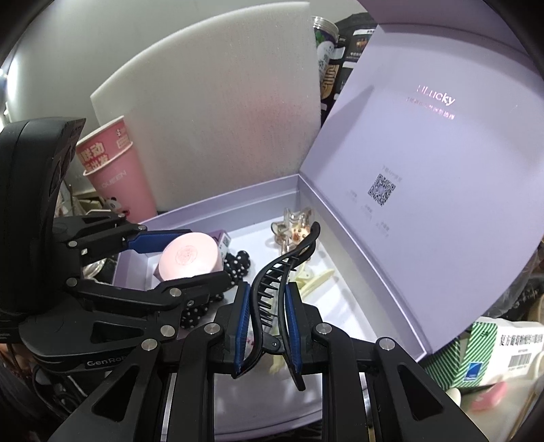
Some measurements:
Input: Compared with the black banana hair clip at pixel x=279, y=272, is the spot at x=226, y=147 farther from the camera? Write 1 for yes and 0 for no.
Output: 1
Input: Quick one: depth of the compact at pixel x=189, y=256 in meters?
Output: 0.147
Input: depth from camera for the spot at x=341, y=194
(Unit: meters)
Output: 0.174
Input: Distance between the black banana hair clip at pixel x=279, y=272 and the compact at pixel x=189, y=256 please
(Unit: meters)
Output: 0.068
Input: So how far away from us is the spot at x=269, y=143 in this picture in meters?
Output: 0.217
